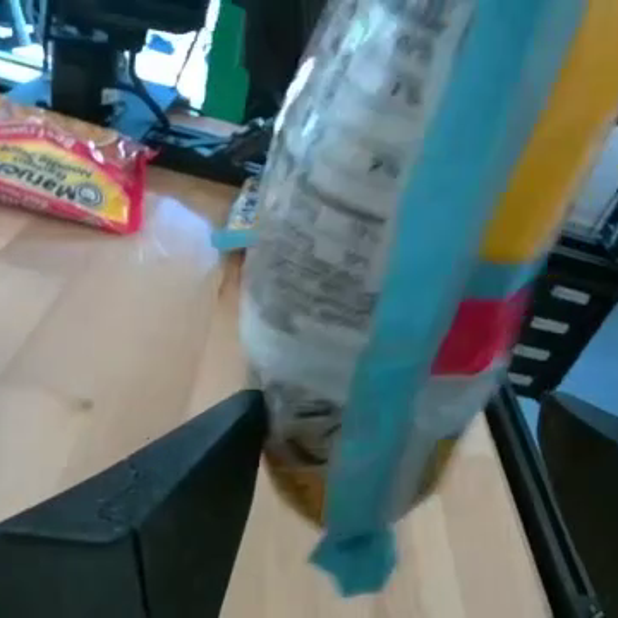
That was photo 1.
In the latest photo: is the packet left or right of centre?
left
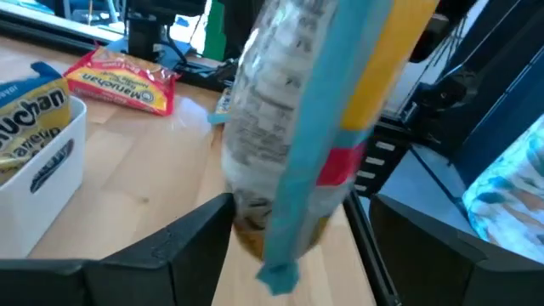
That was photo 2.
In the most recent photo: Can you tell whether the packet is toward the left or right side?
left
